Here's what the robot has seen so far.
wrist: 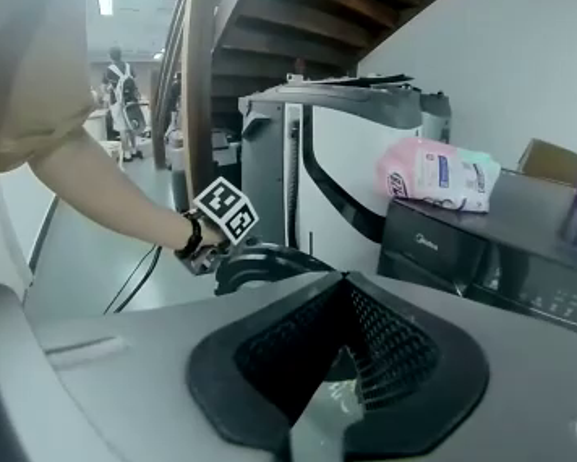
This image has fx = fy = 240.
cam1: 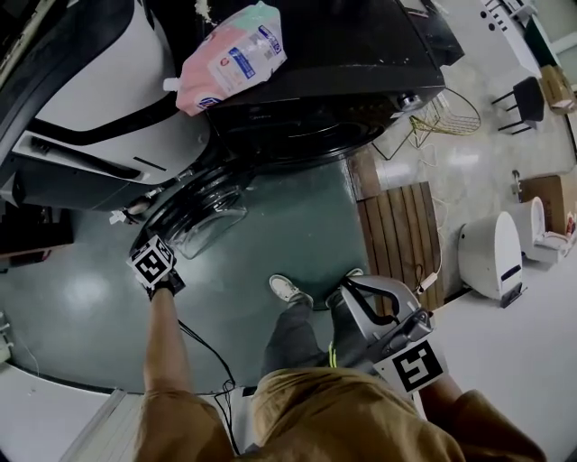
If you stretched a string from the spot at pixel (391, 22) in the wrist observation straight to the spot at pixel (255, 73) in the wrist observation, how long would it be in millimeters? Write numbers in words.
one thousand one hundred twelve millimetres

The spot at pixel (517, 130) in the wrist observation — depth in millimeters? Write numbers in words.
one thousand four millimetres

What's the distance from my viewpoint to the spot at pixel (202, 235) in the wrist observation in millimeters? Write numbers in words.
four hundred thirty-nine millimetres

